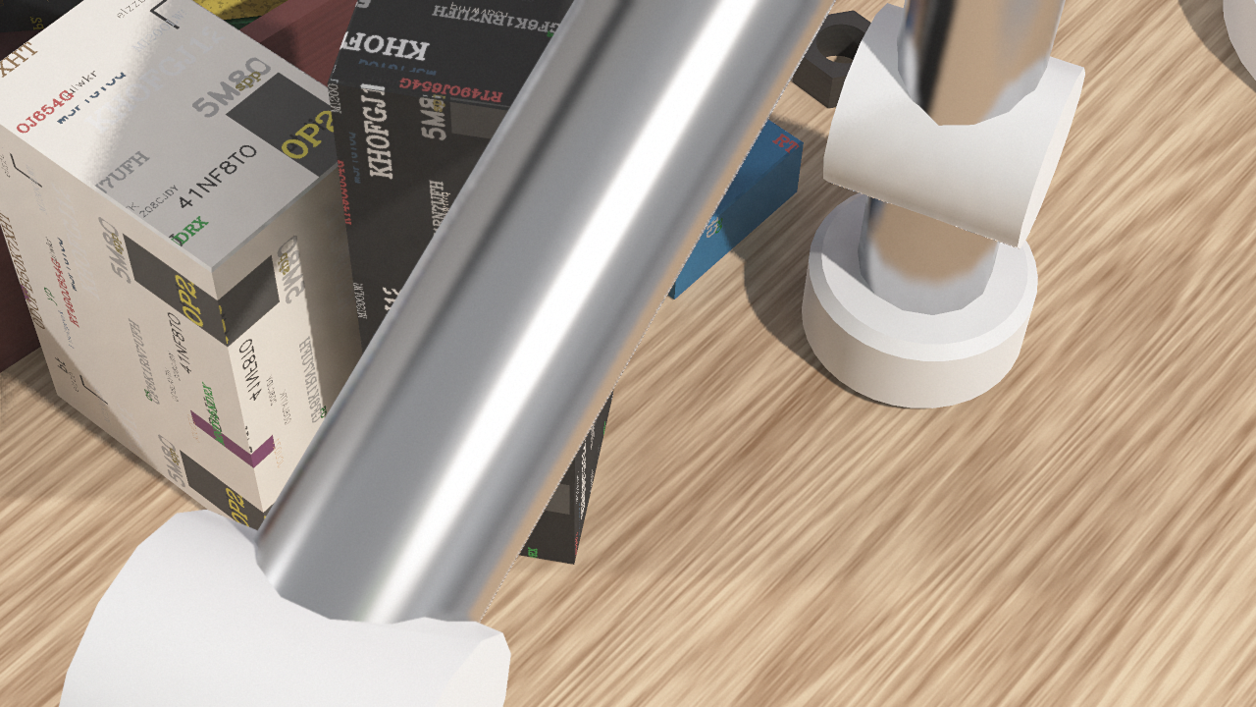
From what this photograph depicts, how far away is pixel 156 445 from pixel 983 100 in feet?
0.93

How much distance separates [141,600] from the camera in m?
0.38

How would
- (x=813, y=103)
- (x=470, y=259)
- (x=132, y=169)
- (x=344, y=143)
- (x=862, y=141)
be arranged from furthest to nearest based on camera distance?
1. (x=813, y=103)
2. (x=862, y=141)
3. (x=132, y=169)
4. (x=344, y=143)
5. (x=470, y=259)

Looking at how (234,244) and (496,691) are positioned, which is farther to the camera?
(234,244)

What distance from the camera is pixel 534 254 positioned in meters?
0.40

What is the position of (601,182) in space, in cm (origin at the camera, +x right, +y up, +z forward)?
(-0.5, 3.2, 40.0)

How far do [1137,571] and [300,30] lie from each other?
1.091 feet

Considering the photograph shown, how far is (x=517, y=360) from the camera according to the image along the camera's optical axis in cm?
39.5

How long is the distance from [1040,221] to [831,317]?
4.42 inches

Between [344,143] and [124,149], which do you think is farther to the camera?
[124,149]

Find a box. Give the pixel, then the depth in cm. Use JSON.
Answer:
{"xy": [181, 241], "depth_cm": 57.3}

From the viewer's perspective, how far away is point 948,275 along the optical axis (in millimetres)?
692

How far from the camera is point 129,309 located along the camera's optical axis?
2.054 ft

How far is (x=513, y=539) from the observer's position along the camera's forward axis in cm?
40.2

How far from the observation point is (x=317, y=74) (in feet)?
2.47

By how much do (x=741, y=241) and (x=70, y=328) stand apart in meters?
0.24

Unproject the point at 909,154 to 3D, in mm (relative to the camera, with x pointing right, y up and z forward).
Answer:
(85, 60, 645)

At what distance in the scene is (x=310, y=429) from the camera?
660 millimetres
